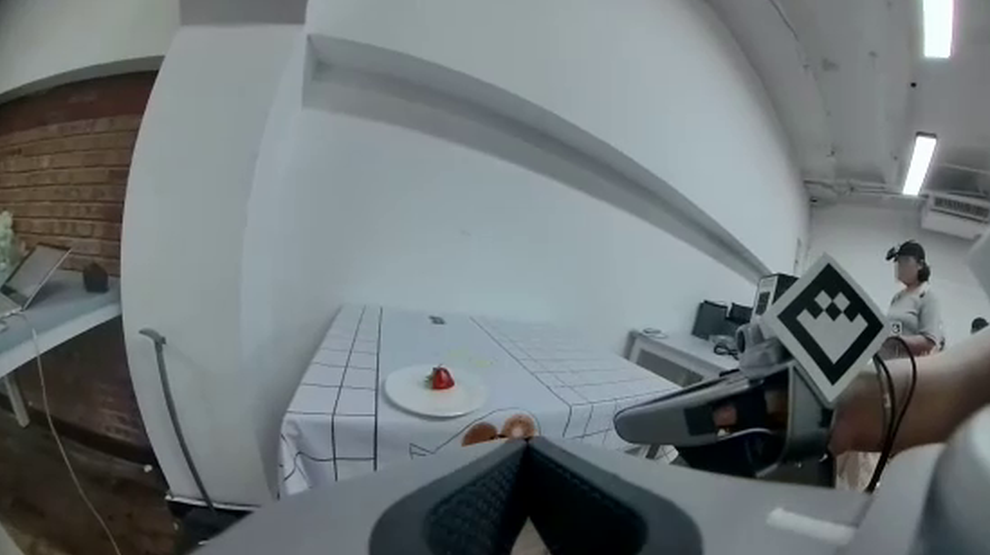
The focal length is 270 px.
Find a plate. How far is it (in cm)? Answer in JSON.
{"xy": [408, 391], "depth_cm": 35.5}
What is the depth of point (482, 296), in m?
0.857
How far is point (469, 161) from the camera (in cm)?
71.9
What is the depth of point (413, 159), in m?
0.649
